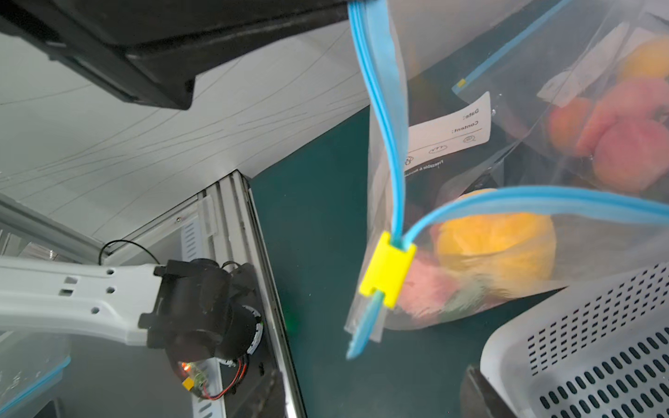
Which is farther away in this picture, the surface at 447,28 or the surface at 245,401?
the surface at 447,28
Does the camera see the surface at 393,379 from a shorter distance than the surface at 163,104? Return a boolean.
false
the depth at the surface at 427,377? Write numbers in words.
three hundred thirty-five millimetres
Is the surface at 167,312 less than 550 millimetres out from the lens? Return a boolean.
true
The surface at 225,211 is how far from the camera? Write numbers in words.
five hundred eighty-nine millimetres
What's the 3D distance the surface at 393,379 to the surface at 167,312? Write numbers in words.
two hundred forty-two millimetres
